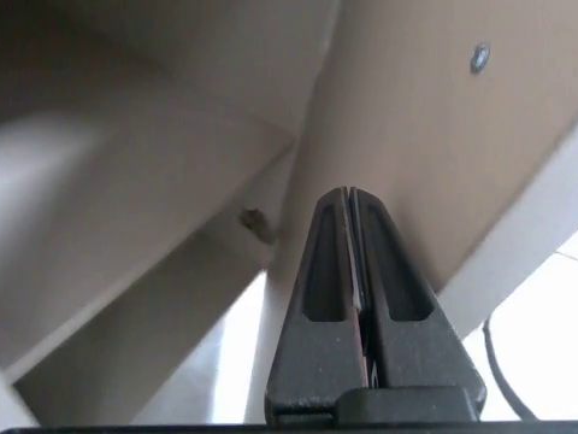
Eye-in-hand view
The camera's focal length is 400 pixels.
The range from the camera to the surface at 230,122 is 19 in.
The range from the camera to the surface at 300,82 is 17 in.
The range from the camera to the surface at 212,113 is 19 in.
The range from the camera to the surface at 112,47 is 20 in.
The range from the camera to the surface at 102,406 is 19 in.
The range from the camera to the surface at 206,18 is 17 in.
